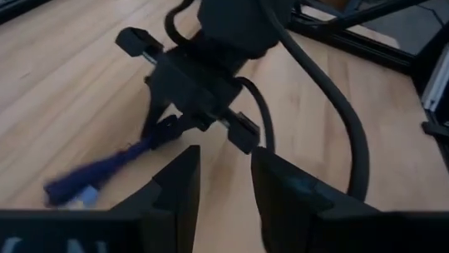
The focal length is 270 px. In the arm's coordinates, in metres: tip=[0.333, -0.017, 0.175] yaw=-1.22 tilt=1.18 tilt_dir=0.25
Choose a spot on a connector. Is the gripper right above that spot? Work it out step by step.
Connector: at (70, 188)
Spot straight below the gripper: below the image
Gap right in the image ≈ -0.106 m
Gap up in the image ≈ 0.077 m
Image right, in the arm's axes = (cos(yaw), sin(yaw)) = (cos(-1.22), sin(-1.22)) = (0.344, -0.939)
Image up, in the arm's axes = (-sin(yaw), cos(yaw)) = (0.939, 0.344)
Move = gap right * image right + gap up * image up = -0.106 * (0.344, -0.939) + 0.077 * (0.939, 0.344) = (0.036, 0.126) m
Target = tip + move = (0.333, -0.017) + (0.036, 0.126) = (0.369, 0.109) m
Length of the move = sqrt(0.036^2 + 0.126^2) = 0.131 m
Lined up (within 0.02 m)? 0.131 >= 0.02, so no
